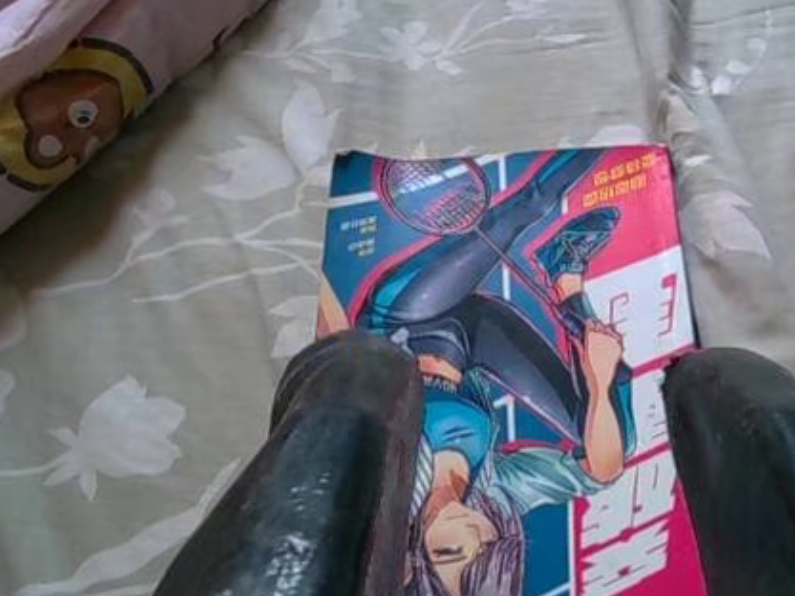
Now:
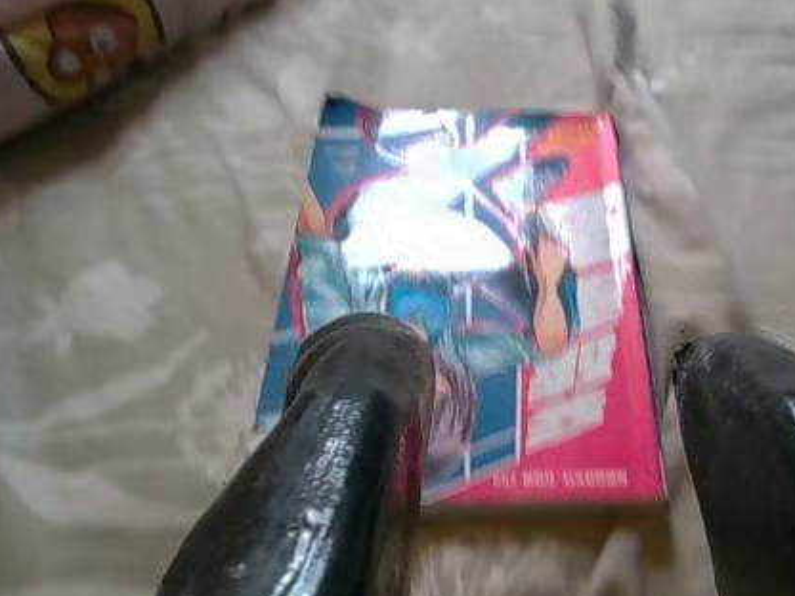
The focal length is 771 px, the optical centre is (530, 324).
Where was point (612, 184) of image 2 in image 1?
[669, 246]
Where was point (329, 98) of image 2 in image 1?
[339, 154]
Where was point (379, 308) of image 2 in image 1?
hidden
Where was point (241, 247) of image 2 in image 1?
[260, 355]
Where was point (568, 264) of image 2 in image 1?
[621, 360]
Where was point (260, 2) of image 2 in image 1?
[253, 18]
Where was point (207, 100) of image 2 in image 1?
[207, 159]
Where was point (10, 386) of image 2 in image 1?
[40, 541]
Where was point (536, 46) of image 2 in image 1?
[574, 46]
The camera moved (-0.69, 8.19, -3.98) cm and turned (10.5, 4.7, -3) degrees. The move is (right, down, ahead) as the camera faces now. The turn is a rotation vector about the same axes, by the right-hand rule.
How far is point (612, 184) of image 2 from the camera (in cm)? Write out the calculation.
In image 1: (669, 246)
Lens distortion: small
With the camera's turn undone = (669, 246) rotated by (-10.5, -4.7, 3) degrees = (604, 393)
Disparity in y = 393 - 184 = 209 px
Pixels from centre = 393 - 324 = 69 px
Depth = (focal length · move down - pixels from centre · move ahead) / disparity = (771 · 8.19 - 69 · (-3.98)) / 209 = (6314.49 - (-274.62)) / 209 = 6589.11 / 209 = 31.5 cm
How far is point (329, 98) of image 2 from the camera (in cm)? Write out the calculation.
In image 1: (339, 154)
Lens distortion: small
With the camera's turn undone = (339, 154) rotated by (-10.5, -4.7, 3) degrees = (281, 284)
Disparity in y = 284 - 98 = 186 px
Pixels from centre = 284 - 324 = -40 px
Depth = (focal length · move down - pixels from centre · move ahead) / disparity = (771 · 8.19 - (-40) · (-3.98)) / 186 = (6314.49 - 159.2) / 186 = 6155.29 / 186 = 33.1 cm
